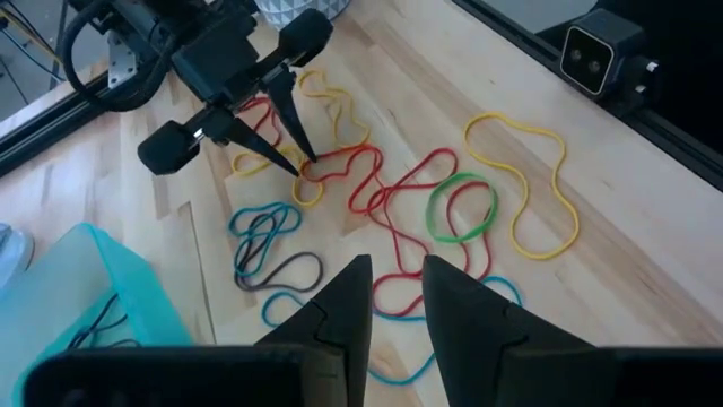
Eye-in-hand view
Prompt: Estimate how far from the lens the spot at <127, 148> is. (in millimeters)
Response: Around 486 mm.

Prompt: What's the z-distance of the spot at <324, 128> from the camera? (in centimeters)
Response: 37.7 cm or so.

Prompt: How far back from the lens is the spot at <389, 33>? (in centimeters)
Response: Roughly 41.9 cm.

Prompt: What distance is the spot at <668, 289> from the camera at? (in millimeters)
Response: The depth is 213 mm.

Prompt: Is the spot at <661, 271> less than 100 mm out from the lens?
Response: no

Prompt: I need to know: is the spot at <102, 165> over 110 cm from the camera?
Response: no

